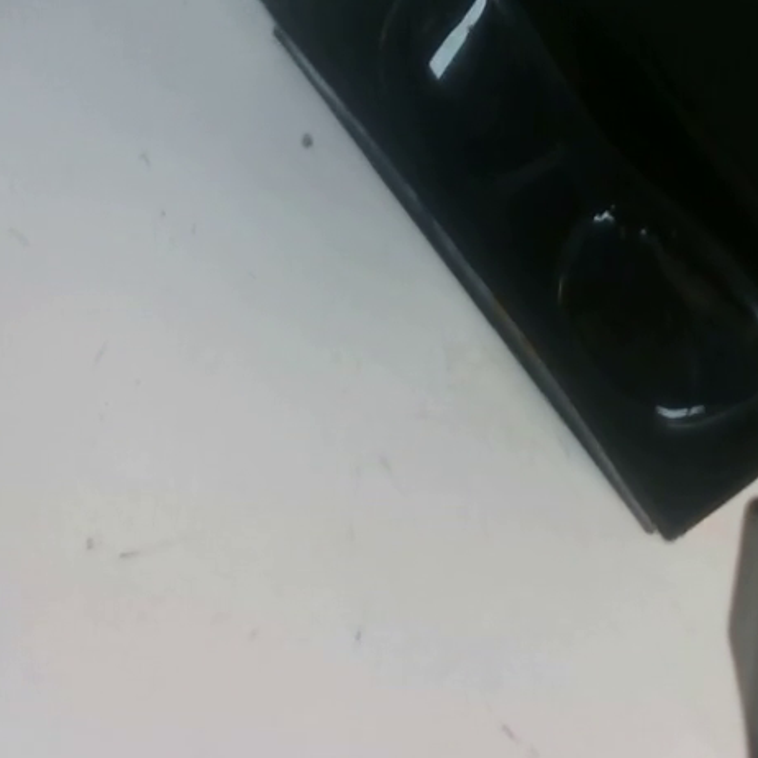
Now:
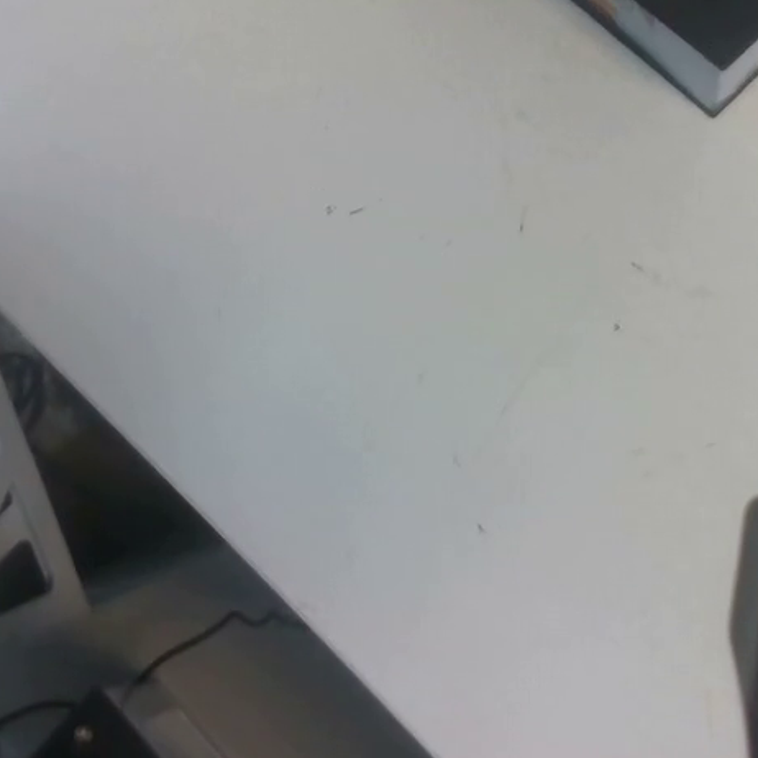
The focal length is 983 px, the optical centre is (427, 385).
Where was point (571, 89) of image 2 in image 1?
[460, 418]
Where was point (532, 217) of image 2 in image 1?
[371, 606]
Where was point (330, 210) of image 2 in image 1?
[79, 526]
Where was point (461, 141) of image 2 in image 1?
[287, 462]
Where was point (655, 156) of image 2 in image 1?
[562, 555]
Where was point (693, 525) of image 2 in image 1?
out of view
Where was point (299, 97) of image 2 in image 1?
[56, 333]
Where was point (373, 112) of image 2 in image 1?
[163, 383]
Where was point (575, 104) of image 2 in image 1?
[461, 443]
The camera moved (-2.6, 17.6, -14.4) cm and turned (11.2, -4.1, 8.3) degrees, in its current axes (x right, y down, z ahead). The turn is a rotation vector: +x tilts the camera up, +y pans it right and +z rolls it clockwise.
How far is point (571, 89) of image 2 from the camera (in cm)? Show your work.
Match in image 1: (460, 418)
Lens distortion: small
Without the rotation = (460, 418) rotated by (-11.2, 4.1, -8.3) degrees = (551, 604)
Parallax in y = 604 - 89 = 515 px
Pixels from centre = 604 - 385 = 219 px
Depth = (focal length × move down - pixels from centre × move ahead) / parallax = (983 × 17.6 - 219 × (-14.4)) / 515 = (17300.8 - (-3153.6)) / 515 = 20454.4 / 515 = 39.7 cm
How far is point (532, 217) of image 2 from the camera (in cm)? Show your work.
Match in image 1: (371, 606)
Lens distortion: small
Without the rotation = (371, 606) rotated by (-11.2, 4.1, -8.3) degrees = (489, 820)
Parallax in y = 820 - 217 = 603 px
Pixels from centre = 820 - 385 = 435 px
Depth = (focal length × move down - pixels from centre × move ahead) / parallax = (983 × 17.6 - 435 × (-14.4)) / 603 = (17300.8 - (-6264)) / 603 = 23564.8 / 603 = 39.1 cm
